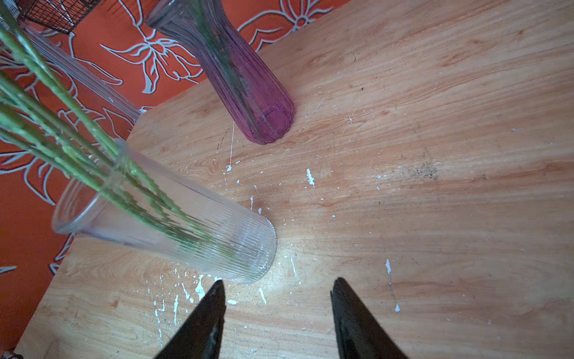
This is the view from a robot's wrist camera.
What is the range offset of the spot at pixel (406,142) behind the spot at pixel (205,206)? 2.4 in
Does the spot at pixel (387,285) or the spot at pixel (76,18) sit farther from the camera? The spot at pixel (76,18)
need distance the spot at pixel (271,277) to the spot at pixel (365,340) 8.3 in
